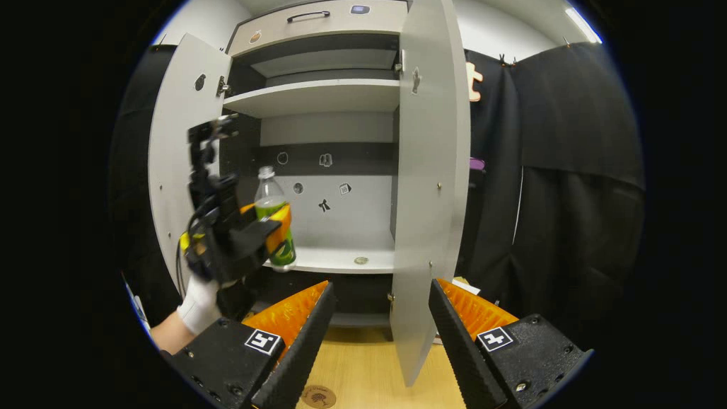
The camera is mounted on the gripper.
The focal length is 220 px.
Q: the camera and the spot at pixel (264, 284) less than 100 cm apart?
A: yes
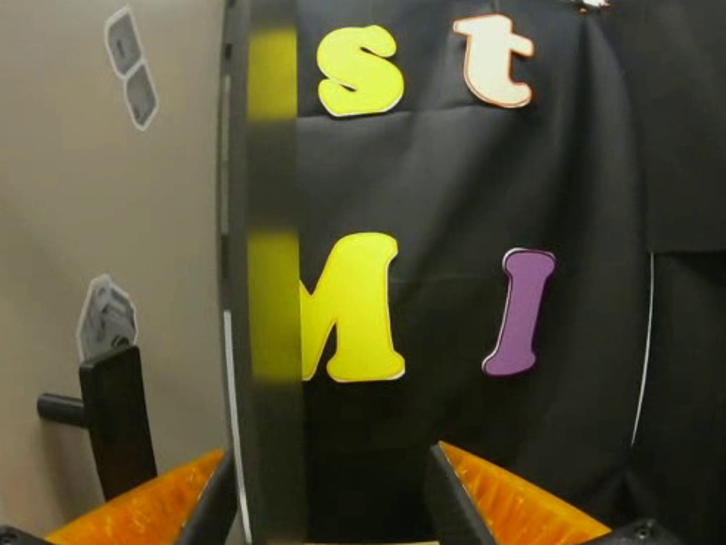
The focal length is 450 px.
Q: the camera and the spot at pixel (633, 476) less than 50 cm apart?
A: no
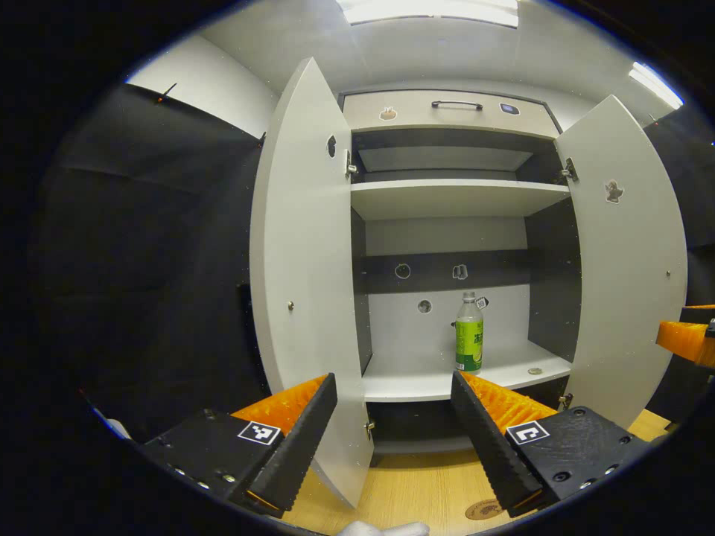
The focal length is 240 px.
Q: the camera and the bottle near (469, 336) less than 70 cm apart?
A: yes
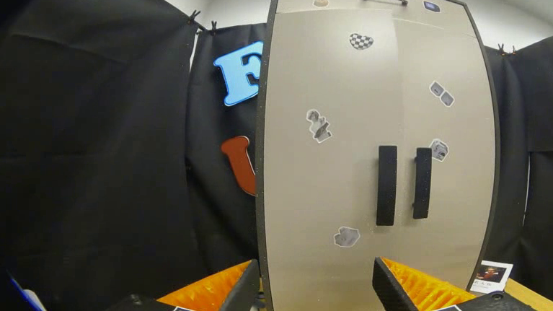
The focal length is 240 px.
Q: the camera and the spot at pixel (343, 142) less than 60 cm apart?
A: yes
